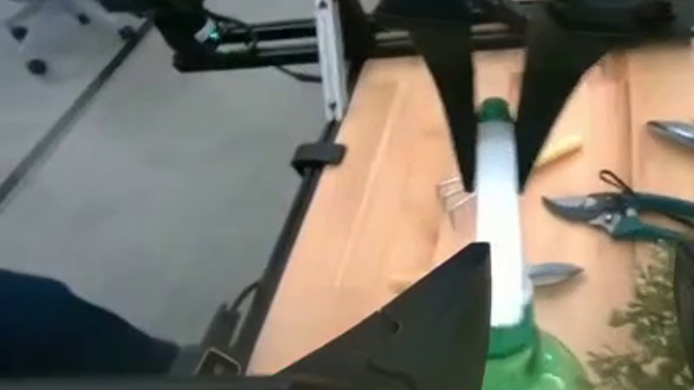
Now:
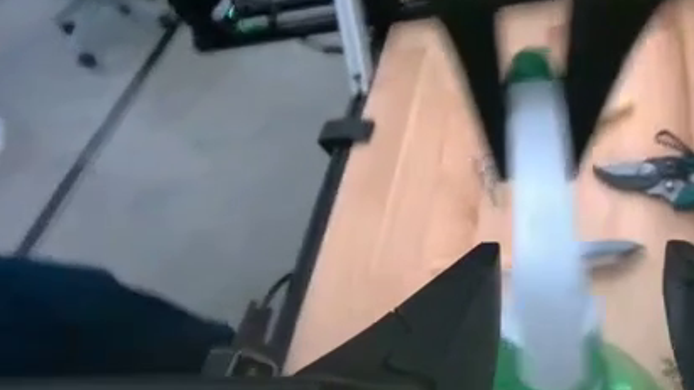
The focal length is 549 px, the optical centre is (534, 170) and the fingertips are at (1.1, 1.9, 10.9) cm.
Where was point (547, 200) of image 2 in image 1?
[504, 221]
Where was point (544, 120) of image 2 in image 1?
[503, 155]
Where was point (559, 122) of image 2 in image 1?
[513, 158]
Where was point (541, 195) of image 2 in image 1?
[499, 218]
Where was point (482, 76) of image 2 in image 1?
[458, 115]
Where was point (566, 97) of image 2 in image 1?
[515, 138]
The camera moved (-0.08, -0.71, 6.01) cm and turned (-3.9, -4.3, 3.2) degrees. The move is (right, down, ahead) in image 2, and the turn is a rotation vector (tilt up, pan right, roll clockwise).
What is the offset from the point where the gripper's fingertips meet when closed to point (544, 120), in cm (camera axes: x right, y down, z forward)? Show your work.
Same point in image 1: (503, 155)
Lens distortion: small
Without the rotation = (503, 155) rotated by (3.9, 4.3, -3.2) degrees = (542, 118)
Shift in x = 542 - 544 = -2 px, too small to triangulate
Depth: about 14.0 cm
Right of the camera = (x - centre x) * depth / focal length = (544 - 534) * 14.0 / 549 = 0.3 cm
Down from the camera = (y - centre y) * depth / focal length = (120 - 170) * 14.0 / 549 = -1.3 cm
From the fingertips = (right, down, depth) - fingertips = (0.3, -1.3, 14.0) - (1.1, 1.9, 10.9) = (-0.8, -3.2, 3.1) cm
Between the fingers? no
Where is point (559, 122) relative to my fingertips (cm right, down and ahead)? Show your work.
Same point in image 1: (513, 158)
Lens distortion: small
Without the rotation = (513, 158) rotated by (3.9, 4.3, -3.2) degrees = (553, 121)
Shift in x = 553 - 559 = -6 px, too small to triangulate
Depth: about 14.1 cm
Right of the camera = (x - centre x) * depth / focal length = (559 - 534) * 14.1 / 549 = 0.6 cm
Down from the camera = (y - centre y) * depth / focal length = (122 - 170) * 14.1 / 549 = -1.2 cm
From the fingertips = (right, down, depth) - fingertips = (0.6, -1.2, 14.1) - (1.1, 1.9, 10.9) = (-0.5, -3.1, 3.2) cm
Between the fingers? no
